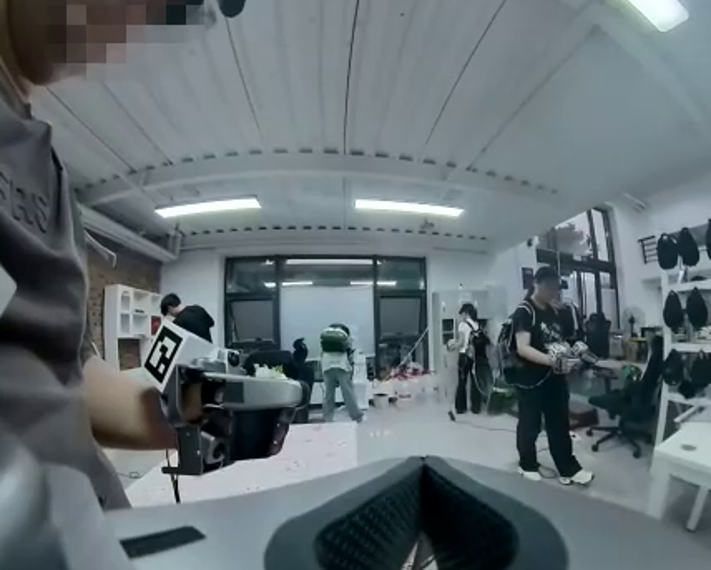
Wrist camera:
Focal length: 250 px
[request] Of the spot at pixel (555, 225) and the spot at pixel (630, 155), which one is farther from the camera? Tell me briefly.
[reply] The spot at pixel (555, 225), I'd say.
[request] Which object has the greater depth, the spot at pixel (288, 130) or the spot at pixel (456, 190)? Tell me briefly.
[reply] It would be the spot at pixel (456, 190).
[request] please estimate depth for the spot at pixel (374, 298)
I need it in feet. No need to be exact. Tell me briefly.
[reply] Close to 15 feet.
